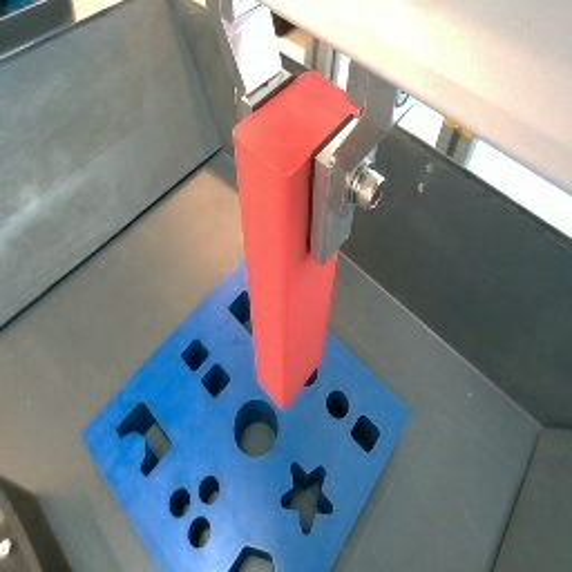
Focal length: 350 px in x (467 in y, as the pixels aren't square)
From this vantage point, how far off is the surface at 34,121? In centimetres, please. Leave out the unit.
46
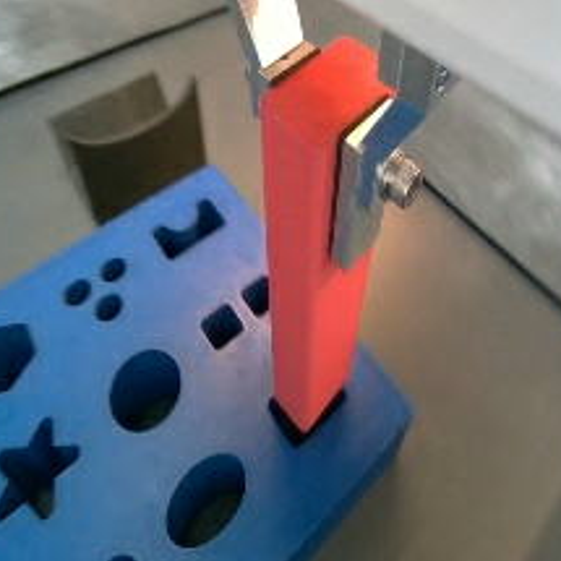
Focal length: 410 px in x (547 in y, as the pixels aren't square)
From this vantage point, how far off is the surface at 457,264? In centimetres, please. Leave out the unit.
37
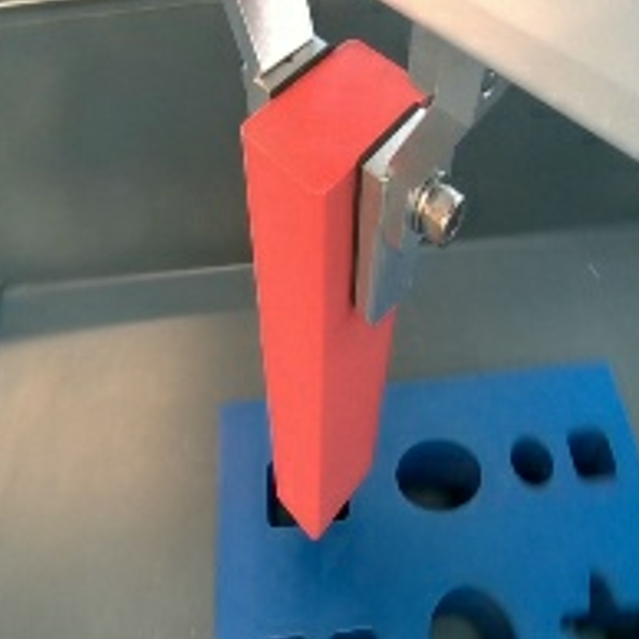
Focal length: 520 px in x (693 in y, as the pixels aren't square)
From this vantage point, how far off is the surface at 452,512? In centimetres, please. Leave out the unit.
26
